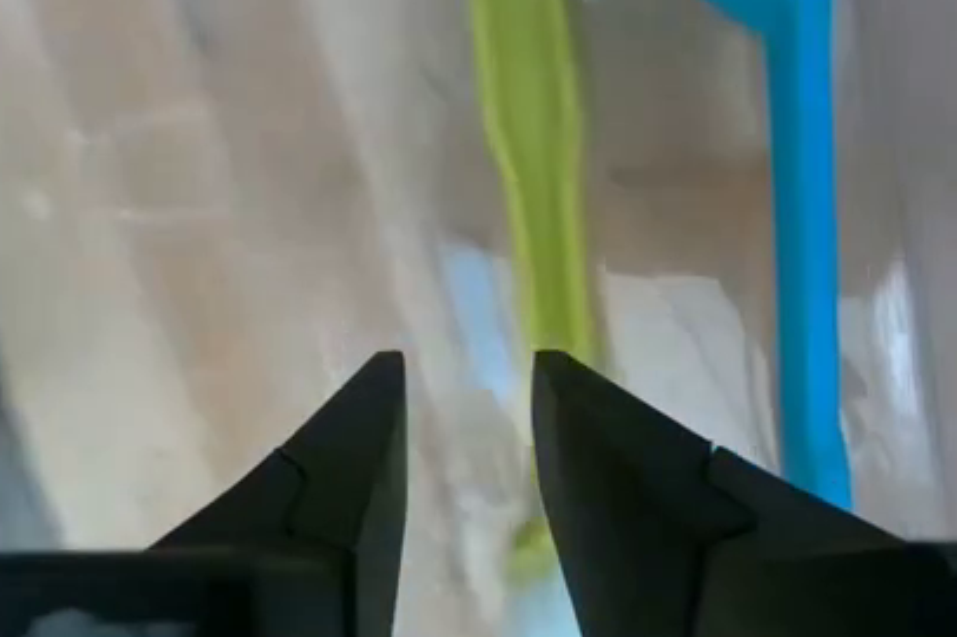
**Question:** In a swap of the green brush @ column 524, row 152 and the blue brush @ column 781, row 104, is the green brush @ column 524, row 152's trip across the image toward the left or right?
**Answer:** right

**Question:** If the photo were rotated 180 degrees, would the green brush @ column 524, row 152 be to the left or right of the blue brush @ column 781, row 104?
**Answer:** right

